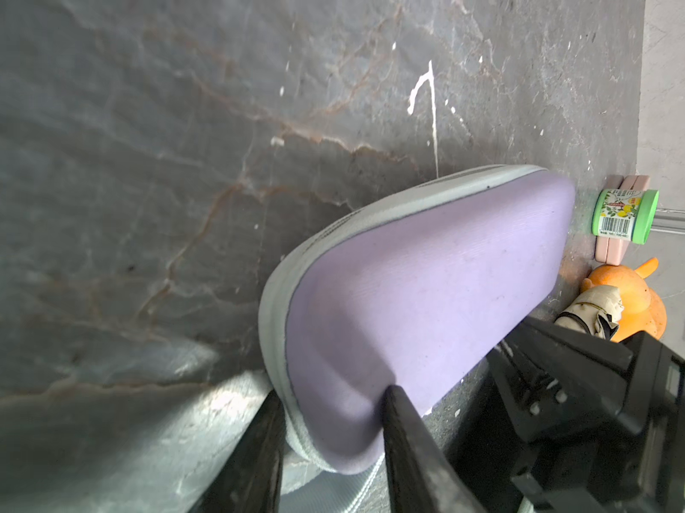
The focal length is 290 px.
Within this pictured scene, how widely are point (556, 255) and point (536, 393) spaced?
0.248 feet

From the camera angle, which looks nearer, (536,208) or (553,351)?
(536,208)

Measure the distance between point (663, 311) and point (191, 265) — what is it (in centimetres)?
71.7

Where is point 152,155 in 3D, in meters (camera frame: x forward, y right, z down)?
(0.071, -0.048, -0.024)

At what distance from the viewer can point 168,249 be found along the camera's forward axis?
0.256 feet

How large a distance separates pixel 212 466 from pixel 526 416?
170 mm

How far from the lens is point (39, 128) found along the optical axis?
5.7 cm

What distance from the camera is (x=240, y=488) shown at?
0.186 ft

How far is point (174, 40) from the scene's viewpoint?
0.224 ft

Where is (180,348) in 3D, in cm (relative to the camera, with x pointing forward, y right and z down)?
(8.6, -4.9, 2.6)

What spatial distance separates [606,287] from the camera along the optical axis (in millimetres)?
412

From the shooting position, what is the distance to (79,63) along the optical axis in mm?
59

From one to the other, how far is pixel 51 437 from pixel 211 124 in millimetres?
85

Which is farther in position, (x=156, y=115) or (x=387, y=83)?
(x=387, y=83)

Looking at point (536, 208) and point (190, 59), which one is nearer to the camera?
point (190, 59)

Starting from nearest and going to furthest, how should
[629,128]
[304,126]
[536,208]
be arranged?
[304,126], [536,208], [629,128]

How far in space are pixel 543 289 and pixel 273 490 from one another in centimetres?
15.5

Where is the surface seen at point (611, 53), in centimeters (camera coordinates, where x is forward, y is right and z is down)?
(30.7, 28.6, -20.3)

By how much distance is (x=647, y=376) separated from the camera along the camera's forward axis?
0.148 meters

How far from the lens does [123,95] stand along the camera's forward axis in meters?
0.065

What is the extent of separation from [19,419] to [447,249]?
0.121 m

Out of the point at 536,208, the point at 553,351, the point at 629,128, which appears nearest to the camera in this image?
the point at 536,208

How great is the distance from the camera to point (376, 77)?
0.366 feet
